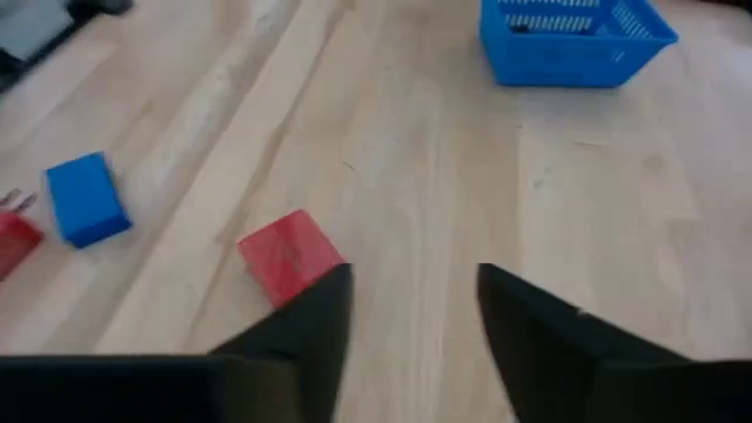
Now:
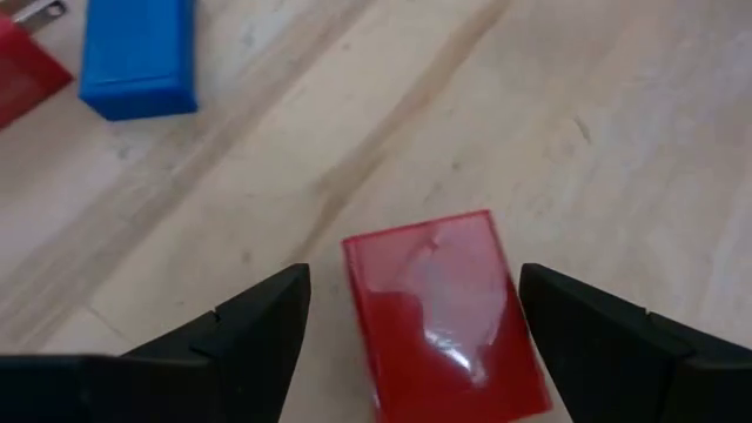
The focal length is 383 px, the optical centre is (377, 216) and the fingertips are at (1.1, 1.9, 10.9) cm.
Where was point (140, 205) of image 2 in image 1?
[115, 284]
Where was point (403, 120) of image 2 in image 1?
[254, 191]
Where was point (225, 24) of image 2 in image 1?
[134, 178]
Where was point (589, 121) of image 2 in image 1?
[349, 161]
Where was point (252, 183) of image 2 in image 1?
[178, 251]
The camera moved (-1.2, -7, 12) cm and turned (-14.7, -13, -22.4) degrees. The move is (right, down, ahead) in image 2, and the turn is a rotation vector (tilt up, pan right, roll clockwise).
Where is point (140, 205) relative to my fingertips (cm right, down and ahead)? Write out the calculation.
In image 1: (115, 284)
Lens distortion: small
Without the rotation = (115, 284) rotated by (14.7, 13, 22.4) degrees = (235, 106)
Disparity in y = 106 - 205 = -99 px
Pixels from centre = 106 - 216 = -110 px
Depth = (focal length * move down - pixels from centre * move ahead) / disparity = (383 * (-7) - (-110) * 12) / (-99) = (-2681 - (-1320)) / (-99) = -1361 / (-99) = 13.7 cm
Right of the camera = (x - centre x) * depth / focal length = (140 - 377) * 13.7 / 383 = -8.5 cm
Down from the camera = (y - centre y) * depth / focal length = (205 - 216) * 13.7 / 383 = -0.4 cm
Offset = (right, down, depth) - fingertips = (-8.5, -0.4, 13.7) - (1.1, 1.9, 10.9) = (-9.6, -2.3, 2.8) cm
Would the fingertips close on that exact spot? no
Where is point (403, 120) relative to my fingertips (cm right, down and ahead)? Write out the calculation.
In image 1: (254, 191)
Lens distortion: small
Without the rotation = (254, 191) rotated by (14.7, 13, 22.4) degrees = (377, 64)
Disparity in y = 64 - 120 = -56 px
Pixels from centre = 64 - 216 = -152 px
Depth = (focal length * move down - pixels from centre * move ahead) / disparity = (383 * (-7) - (-152) * 12) / (-56) = (-2681 - (-1824)) / (-56) = -857 / (-56) = 15.3 cm
Right of the camera = (x - centre x) * depth / focal length = (403 - 377) * 15.3 / 383 = 1.0 cm
Down from the camera = (y - centre y) * depth / focal length = (120 - 216) * 15.3 / 383 = -3.8 cm
Offset = (right, down, depth) - fingertips = (1.0, -3.8, 15.3) - (1.1, 1.9, 10.9) = (-0.1, -5.7, 4.4) cm
Would the fingertips close on that exact spot? no
